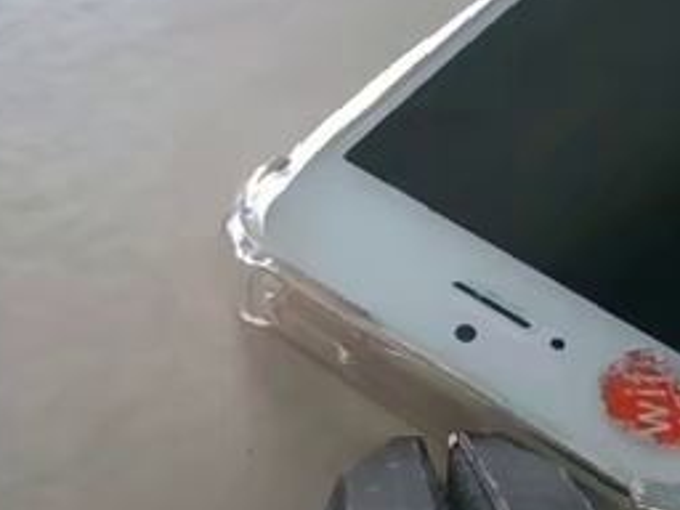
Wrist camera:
Measured from the camera, the spot at pixel 269,171 is 124 millimetres away.
In the depth comparison of the spot at pixel 208,81 and the spot at pixel 176,330, the closer one is the spot at pixel 176,330.
Measured in 3D, the distance from the spot at pixel 325,160 to the spot at pixel 147,423 is 37 millimetres.
The distance from the camera to the spot at pixel 134,102 comes out to 144 millimetres.
